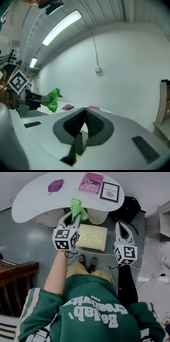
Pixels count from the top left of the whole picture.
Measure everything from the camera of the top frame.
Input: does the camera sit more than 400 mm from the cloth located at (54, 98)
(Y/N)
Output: N
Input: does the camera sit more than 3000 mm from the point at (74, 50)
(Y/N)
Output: N
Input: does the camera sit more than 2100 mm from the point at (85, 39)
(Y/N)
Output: N
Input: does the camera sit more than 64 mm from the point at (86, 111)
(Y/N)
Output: Y
